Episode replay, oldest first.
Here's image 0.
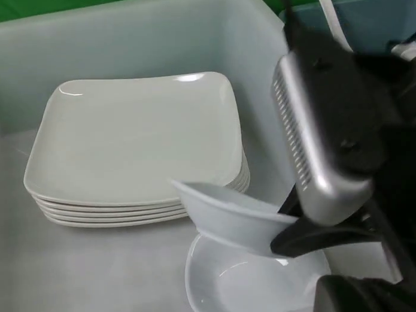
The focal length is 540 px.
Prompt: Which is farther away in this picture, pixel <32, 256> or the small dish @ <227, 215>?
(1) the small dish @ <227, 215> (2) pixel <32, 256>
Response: 2

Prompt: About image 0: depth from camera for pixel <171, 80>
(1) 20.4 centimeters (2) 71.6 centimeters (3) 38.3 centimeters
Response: 2

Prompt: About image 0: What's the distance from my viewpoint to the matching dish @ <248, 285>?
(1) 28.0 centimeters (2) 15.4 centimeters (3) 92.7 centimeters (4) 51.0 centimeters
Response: 4

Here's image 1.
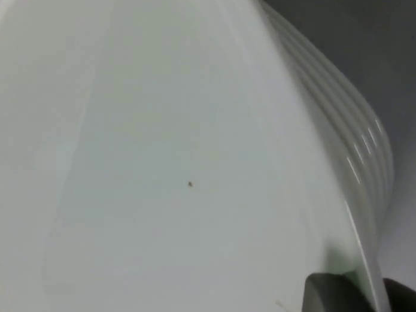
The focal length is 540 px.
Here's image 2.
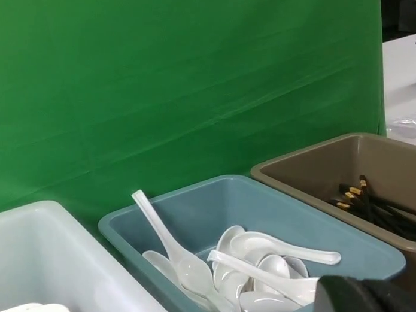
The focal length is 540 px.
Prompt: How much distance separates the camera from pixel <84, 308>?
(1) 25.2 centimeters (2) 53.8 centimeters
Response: 2

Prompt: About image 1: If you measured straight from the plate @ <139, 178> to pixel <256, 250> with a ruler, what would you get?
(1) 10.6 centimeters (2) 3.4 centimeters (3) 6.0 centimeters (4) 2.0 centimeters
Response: 3

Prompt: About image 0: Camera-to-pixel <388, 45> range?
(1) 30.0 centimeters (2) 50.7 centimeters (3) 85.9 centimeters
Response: 3

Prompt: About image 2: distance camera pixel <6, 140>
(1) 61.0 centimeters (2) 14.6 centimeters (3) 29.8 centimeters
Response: 1

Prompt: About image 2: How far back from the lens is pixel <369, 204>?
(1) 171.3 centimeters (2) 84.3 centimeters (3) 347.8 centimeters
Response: 2

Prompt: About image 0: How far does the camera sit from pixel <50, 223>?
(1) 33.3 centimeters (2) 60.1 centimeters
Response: 2

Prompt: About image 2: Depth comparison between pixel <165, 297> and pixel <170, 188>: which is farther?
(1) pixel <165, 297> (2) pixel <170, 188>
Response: 2

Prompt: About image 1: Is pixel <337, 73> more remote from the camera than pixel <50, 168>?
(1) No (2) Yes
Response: 1

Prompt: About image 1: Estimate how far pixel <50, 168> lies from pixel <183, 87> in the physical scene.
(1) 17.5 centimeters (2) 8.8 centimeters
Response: 2

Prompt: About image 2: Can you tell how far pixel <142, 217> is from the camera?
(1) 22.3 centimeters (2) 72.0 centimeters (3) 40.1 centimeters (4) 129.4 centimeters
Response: 2

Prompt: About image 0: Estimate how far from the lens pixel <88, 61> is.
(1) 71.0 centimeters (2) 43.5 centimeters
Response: 1

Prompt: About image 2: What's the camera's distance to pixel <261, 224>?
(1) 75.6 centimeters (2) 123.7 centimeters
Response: 1

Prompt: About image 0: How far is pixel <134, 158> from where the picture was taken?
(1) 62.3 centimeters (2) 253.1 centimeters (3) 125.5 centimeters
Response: 1

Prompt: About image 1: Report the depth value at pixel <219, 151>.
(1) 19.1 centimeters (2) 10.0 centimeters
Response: 1

